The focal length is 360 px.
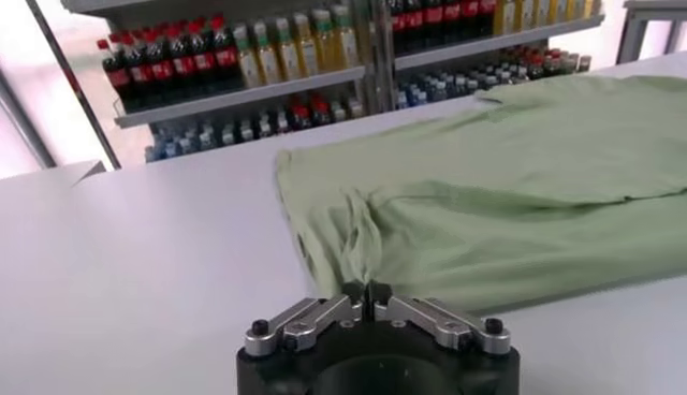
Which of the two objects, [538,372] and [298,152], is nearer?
[538,372]

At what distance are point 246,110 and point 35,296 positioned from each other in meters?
1.33

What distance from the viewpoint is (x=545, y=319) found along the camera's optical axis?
0.707 feet

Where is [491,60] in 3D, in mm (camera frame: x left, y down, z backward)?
(-674, -652, -1610)

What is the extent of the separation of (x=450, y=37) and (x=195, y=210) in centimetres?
126.8

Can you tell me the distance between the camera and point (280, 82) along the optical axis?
1.27m

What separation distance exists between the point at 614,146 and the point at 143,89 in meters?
1.34

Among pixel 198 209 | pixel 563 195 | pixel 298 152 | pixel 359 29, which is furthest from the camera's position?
pixel 359 29

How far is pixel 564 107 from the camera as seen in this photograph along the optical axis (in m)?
0.47

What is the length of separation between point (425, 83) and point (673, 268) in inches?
52.79

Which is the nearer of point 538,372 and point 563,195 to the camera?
point 538,372

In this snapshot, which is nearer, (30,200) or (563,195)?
(563,195)

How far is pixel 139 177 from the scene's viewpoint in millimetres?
490

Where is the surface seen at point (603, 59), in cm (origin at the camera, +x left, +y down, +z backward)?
(-159.1, -87.8, -214.4)

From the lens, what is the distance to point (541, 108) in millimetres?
483

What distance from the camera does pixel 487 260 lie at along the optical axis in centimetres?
25.6

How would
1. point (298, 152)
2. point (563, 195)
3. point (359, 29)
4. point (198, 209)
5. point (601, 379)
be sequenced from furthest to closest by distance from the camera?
point (359, 29) > point (298, 152) > point (198, 209) > point (563, 195) > point (601, 379)

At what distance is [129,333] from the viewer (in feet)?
0.84

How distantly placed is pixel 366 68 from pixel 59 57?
957 mm

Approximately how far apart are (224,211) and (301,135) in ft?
0.67

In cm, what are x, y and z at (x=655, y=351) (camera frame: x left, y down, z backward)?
(-16.8, 8.0, -18.9)

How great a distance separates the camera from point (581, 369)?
7.36 inches

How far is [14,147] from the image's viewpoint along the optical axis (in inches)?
70.67
